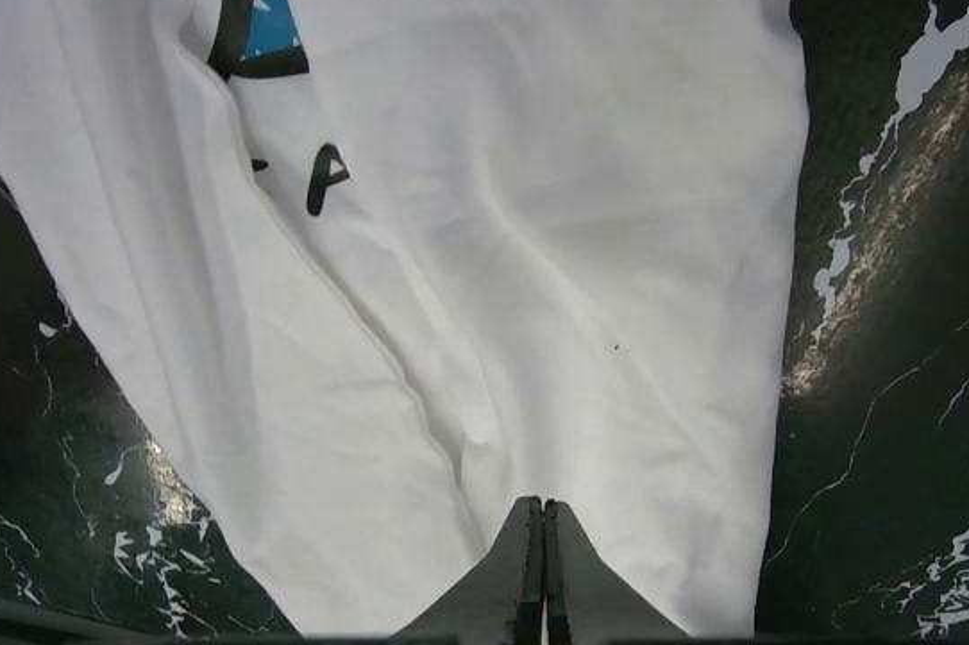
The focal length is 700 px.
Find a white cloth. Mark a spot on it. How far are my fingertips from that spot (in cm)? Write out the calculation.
Where the fingertips would meet: at (544, 515), depth ~ 14.9 cm
White cloth: at (535, 299), depth ~ 20.2 cm
Forward = object depth - fingertip depth = 20.2 - 14.9 = 5.3 cm
Right of the fingertips ~ -0.3 cm
Down from the fingertips ~ -5.5 cm
Total distance = sqrt(forward**2 + right**2 + down**2) = sqrt(5.3**2 + (-0.3)**2 + (-5.5)**2) = 7.6 cm
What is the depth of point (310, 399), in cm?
24.3
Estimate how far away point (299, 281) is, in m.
0.211
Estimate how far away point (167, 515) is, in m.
0.310
